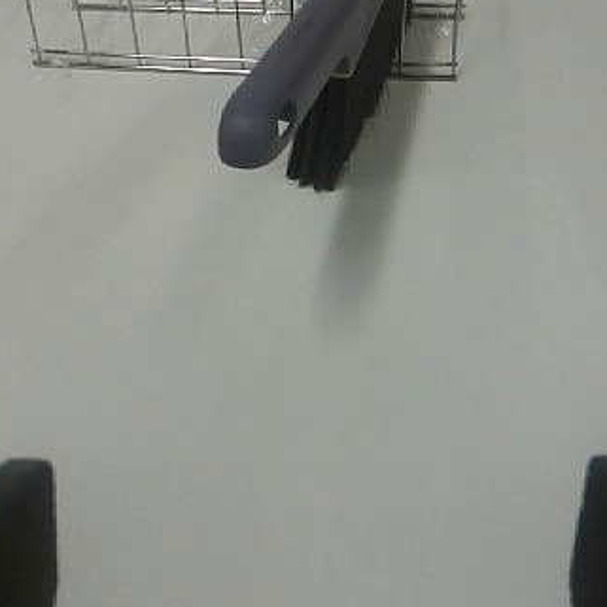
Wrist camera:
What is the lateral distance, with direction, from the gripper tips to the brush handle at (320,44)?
1.1 cm to the right
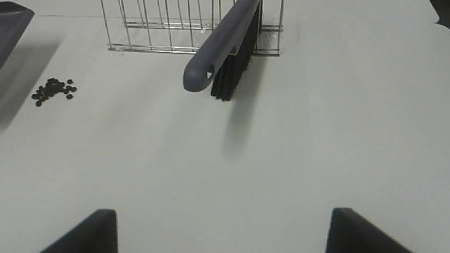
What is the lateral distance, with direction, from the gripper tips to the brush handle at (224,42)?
1.1 cm to the right
